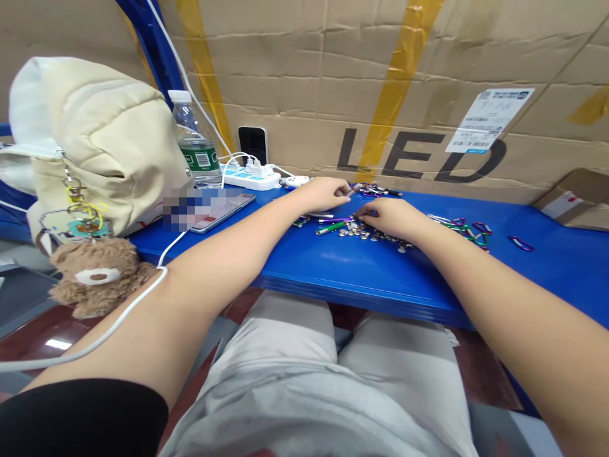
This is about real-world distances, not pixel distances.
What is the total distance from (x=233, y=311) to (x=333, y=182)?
97.0 centimetres

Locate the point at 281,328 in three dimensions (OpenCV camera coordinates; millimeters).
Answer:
(-46, 265, 399)

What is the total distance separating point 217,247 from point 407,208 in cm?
25.4

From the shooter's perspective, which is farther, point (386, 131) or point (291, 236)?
point (386, 131)

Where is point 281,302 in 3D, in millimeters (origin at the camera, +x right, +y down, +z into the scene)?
(-54, 229, 467)

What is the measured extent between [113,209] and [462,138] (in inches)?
23.76

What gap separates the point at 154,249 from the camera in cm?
33.8

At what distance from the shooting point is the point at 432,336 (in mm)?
441

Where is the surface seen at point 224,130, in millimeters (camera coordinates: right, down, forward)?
(-199, -319, 489)

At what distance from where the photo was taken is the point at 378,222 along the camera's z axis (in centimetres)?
31.2

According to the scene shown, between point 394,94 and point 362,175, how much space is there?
20.4 cm

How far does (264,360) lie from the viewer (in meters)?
0.35

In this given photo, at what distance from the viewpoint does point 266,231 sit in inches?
9.40

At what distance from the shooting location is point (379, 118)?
1.347ft

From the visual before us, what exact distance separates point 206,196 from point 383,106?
414mm

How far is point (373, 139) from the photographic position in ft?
1.46

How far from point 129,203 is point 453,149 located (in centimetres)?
58.2

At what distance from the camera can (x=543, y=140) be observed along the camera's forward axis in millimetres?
389

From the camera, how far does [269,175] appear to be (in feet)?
1.55
